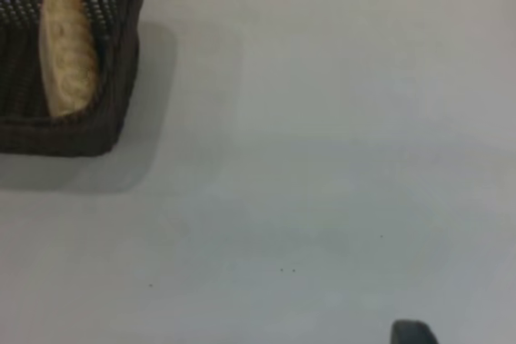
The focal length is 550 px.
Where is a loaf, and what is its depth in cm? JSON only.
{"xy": [68, 54], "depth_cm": 45.9}
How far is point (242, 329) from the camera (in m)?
0.43
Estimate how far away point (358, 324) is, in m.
0.43
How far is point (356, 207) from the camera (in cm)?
47.3
